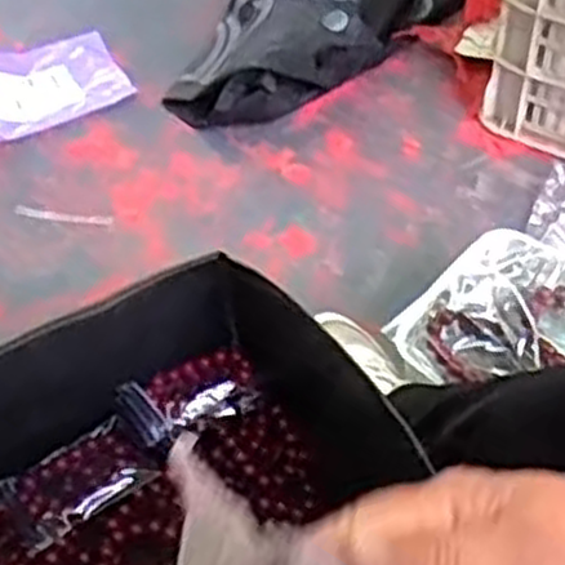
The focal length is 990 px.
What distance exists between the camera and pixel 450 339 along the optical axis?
835mm

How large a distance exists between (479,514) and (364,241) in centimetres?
78.4

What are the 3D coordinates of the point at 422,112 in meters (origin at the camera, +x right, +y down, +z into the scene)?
(0.172, -0.208, 1.200)

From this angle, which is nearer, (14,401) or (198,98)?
(14,401)

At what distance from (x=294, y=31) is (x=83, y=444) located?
534 millimetres

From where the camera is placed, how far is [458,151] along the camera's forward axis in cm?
115.5

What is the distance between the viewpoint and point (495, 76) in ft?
3.770

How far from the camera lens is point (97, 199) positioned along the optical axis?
113.7 centimetres

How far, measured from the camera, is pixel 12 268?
3.504 feet

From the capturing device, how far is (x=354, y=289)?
1.044 metres

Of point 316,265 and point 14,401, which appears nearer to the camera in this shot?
point 14,401

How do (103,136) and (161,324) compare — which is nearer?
(161,324)

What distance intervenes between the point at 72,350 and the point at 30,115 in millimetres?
453

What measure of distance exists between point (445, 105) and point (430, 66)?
0.077m

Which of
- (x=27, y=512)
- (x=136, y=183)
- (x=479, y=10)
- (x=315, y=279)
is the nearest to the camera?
(x=27, y=512)

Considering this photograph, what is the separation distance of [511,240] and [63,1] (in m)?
0.802

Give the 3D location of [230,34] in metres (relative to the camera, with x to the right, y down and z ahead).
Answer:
(-0.066, -0.317, 1.261)

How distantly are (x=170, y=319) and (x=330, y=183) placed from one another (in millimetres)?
326

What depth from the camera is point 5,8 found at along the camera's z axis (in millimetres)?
1411

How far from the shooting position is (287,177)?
1143 mm

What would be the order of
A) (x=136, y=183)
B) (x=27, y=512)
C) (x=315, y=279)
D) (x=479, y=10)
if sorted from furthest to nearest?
(x=479, y=10) → (x=136, y=183) → (x=315, y=279) → (x=27, y=512)

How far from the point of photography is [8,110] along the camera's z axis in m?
1.205

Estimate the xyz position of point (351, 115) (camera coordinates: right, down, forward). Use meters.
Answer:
(0.086, -0.207, 1.218)
